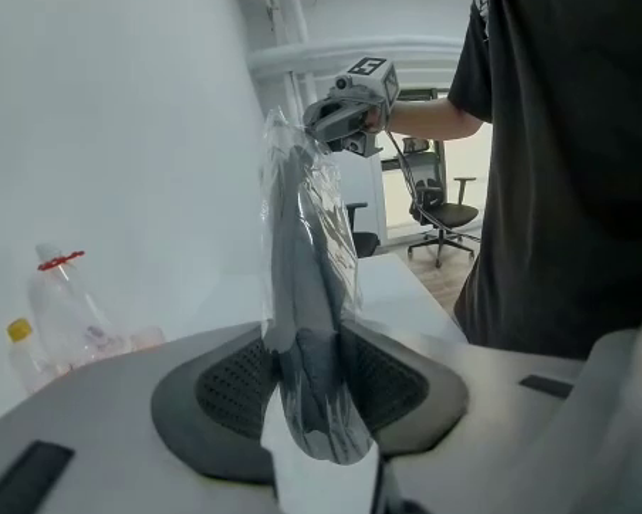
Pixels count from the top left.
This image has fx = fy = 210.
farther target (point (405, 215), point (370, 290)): point (405, 215)
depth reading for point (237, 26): 101.4 centimetres
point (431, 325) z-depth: 39.7 centimetres
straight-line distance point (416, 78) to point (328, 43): 120.6 centimetres
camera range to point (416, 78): 182.7 centimetres
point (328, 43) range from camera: 127.0 centimetres
